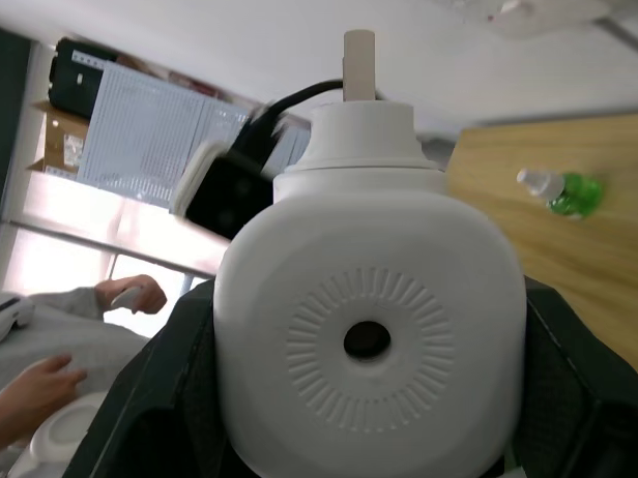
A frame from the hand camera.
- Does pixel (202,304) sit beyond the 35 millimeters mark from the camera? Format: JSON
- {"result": true}
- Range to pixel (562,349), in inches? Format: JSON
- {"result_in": 2.5}
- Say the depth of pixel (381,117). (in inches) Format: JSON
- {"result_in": 3.1}
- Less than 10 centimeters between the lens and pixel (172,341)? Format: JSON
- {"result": true}
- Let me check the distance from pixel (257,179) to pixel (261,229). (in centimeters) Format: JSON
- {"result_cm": 12.9}
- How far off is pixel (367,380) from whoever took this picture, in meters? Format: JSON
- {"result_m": 0.072}
